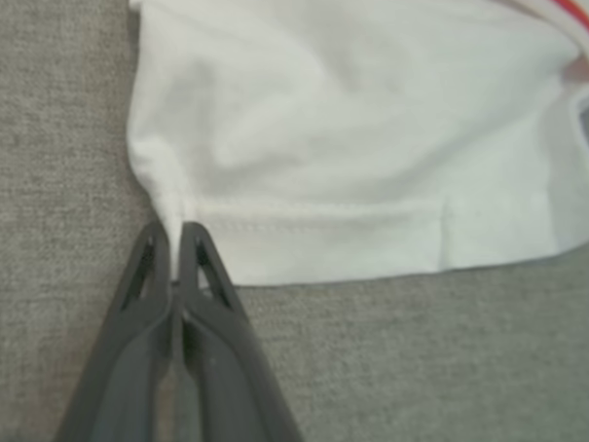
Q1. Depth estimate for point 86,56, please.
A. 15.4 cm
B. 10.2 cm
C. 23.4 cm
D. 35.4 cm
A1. B.

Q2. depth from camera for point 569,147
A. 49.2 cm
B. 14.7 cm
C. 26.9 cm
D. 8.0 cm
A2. B.

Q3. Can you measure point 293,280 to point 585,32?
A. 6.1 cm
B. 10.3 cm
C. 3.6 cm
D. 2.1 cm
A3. B.

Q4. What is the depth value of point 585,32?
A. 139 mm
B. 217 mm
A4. A.

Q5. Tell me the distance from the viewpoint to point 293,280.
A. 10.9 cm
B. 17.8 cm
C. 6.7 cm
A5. A.

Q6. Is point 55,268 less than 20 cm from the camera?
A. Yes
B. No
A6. A.

